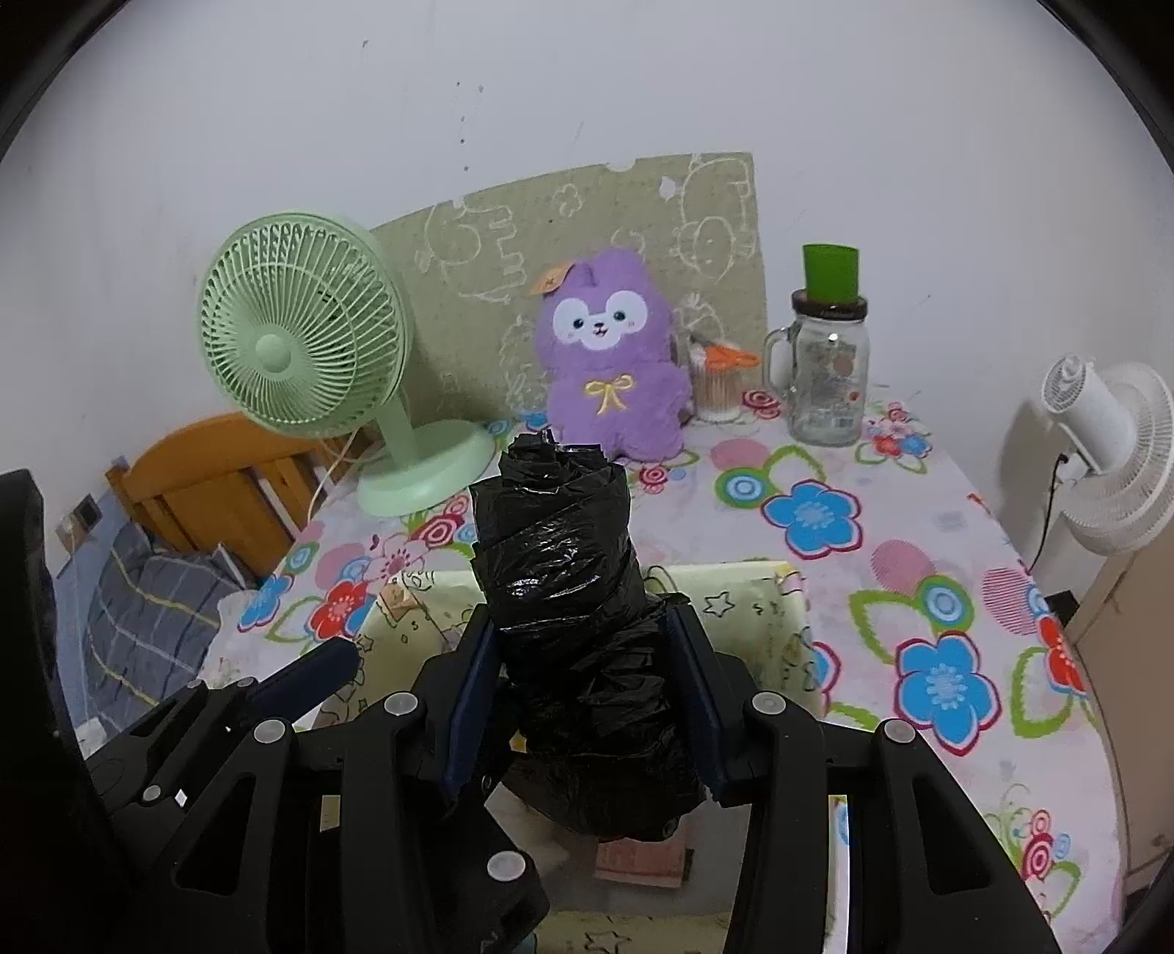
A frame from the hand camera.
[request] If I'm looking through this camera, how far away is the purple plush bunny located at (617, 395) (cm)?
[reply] 39.5 centimeters
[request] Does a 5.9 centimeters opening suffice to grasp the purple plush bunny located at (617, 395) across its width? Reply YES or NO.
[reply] NO
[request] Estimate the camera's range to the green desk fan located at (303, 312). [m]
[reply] 0.272 meters
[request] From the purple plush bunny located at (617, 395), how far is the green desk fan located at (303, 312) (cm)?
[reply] 27.6 centimeters
